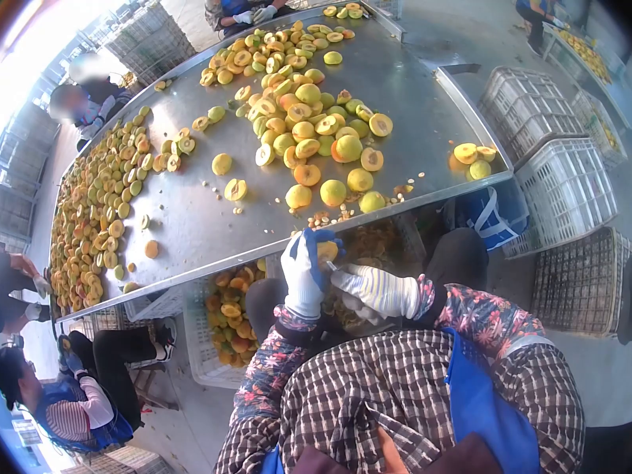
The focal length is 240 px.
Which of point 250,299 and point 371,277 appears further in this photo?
point 250,299

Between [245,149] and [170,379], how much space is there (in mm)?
1179

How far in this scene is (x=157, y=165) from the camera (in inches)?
27.71

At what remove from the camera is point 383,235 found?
2.562 feet

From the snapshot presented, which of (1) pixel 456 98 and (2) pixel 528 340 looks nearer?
(2) pixel 528 340

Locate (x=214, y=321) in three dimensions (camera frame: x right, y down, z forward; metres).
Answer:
(-0.369, 0.303, 0.792)

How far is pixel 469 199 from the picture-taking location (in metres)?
0.684

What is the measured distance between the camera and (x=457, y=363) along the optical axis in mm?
209

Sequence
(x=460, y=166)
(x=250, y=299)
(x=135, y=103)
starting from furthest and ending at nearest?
(x=135, y=103)
(x=460, y=166)
(x=250, y=299)

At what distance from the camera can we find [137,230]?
67.7cm

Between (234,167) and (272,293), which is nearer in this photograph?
(272,293)

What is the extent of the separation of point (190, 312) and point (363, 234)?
657 mm

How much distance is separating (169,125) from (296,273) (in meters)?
0.884

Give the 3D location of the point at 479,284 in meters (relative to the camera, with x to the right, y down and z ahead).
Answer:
(0.320, 0.091, 0.389)

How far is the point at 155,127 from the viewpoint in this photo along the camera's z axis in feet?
2.678

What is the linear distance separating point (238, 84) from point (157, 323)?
1159 millimetres

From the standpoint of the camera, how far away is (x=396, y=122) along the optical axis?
0.595 meters

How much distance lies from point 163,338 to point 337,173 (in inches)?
42.68

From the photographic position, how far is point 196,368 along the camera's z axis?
0.679 metres

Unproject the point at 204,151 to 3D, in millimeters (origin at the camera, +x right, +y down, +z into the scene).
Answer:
(-369, -286, 705)

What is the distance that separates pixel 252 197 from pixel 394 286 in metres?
0.438

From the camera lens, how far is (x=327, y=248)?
37.7 centimetres

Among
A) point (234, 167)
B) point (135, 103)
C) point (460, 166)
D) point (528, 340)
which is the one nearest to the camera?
point (528, 340)
